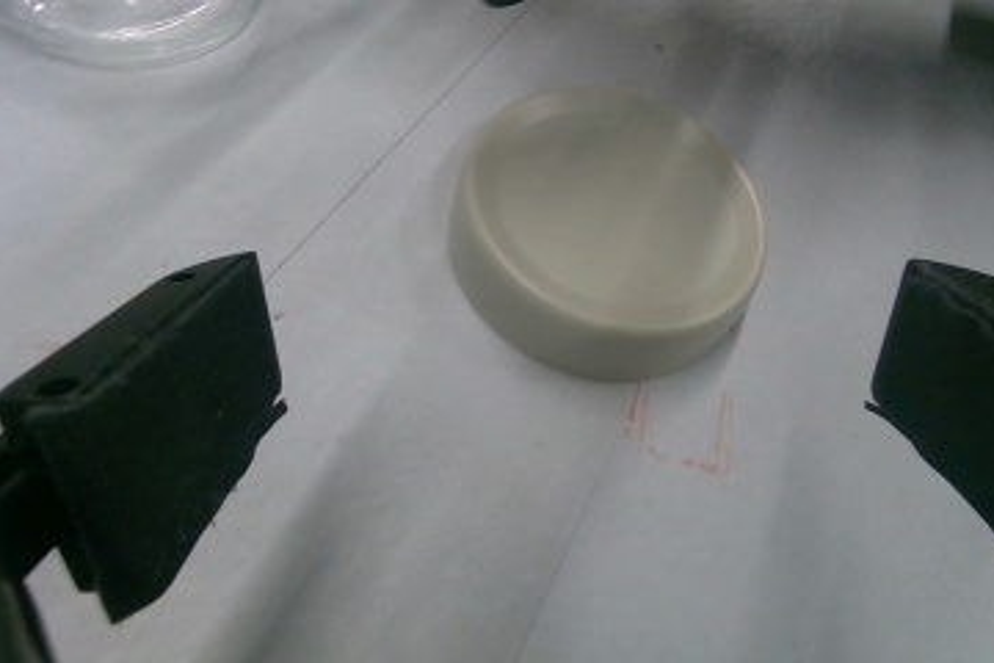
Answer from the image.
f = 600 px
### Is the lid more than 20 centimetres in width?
No.

